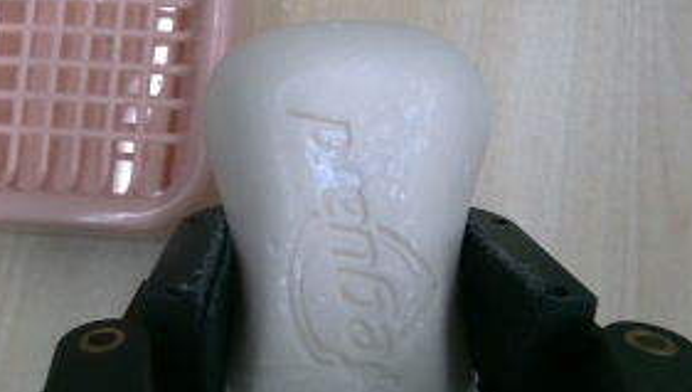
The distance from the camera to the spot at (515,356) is 71 mm.
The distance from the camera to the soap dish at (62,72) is 144 mm.
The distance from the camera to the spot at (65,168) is 140 mm.
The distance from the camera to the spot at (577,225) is 167 mm.
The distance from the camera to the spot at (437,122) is 79 mm.
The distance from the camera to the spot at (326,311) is 70 mm.
